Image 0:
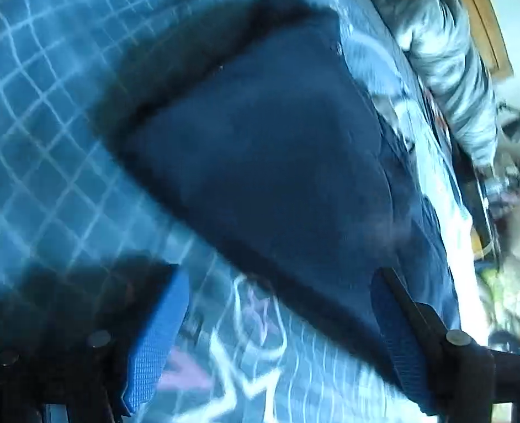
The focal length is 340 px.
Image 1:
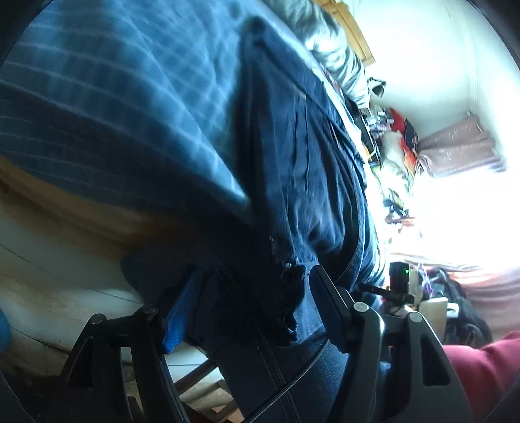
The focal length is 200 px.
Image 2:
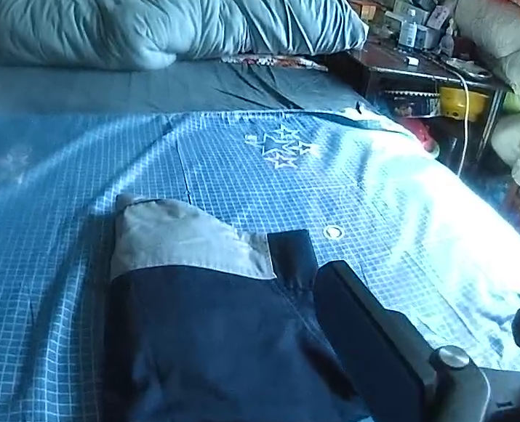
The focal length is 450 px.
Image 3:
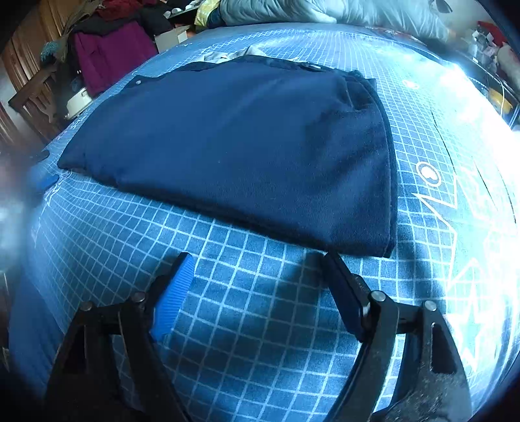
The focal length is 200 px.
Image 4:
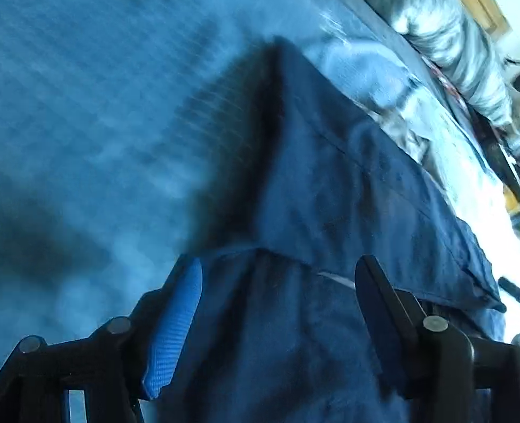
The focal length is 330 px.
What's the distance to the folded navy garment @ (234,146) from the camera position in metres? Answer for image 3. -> 0.174 m.
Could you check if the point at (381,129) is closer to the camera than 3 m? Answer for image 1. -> Yes.
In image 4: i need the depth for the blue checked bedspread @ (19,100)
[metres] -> 0.132 m.
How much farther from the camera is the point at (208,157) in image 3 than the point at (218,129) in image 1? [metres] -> 0.056 m.
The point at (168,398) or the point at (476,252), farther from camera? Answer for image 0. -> The point at (476,252).
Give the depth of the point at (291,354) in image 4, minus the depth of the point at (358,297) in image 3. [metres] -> 0.108 m.
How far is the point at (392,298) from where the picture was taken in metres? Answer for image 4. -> 0.085 m.
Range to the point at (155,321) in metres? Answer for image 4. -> 0.079 m.
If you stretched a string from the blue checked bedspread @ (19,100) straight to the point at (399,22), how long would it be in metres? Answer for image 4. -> 1.269 m.
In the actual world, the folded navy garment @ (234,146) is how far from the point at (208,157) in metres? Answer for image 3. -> 0.026 m.
